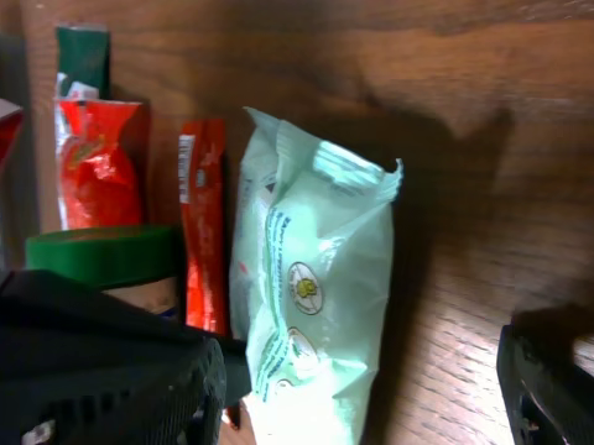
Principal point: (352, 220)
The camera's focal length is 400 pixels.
Q1. Roughly where is the pale green packet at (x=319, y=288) relative to the camera, in inches? Use x right, y down, z forward for the axes and give x, y, z.
A1. (-0.4, 0.7, 4.3)

